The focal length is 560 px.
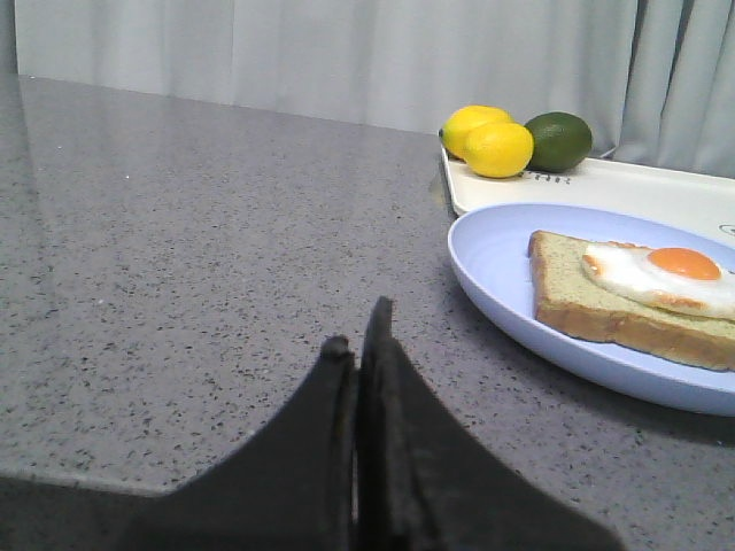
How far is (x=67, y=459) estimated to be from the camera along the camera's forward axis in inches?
7.63

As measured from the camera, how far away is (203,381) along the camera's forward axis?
23.9 centimetres

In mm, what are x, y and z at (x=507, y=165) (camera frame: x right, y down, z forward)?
(140, -85, 569)

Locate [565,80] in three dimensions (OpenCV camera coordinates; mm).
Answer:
(259, -222, 744)

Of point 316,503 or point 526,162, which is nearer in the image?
point 316,503

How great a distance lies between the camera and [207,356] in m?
0.255

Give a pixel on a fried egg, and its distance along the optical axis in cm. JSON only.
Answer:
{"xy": [666, 277], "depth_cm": 31.5}

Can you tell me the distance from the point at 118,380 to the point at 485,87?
2.089ft

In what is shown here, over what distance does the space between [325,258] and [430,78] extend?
0.462 metres

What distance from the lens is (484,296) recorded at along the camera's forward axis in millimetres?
281

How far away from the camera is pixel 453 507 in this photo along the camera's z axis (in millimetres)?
62

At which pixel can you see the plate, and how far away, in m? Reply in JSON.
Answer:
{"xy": [505, 277], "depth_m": 0.366}

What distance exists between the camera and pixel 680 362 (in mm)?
292

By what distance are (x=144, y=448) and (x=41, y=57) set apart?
2.439 feet

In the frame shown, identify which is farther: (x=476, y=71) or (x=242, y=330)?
(x=476, y=71)

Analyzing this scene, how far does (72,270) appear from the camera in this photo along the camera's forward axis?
31.2cm

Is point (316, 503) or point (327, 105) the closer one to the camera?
point (316, 503)

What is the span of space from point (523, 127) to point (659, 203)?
16.1 cm

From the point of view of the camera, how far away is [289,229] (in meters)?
0.404
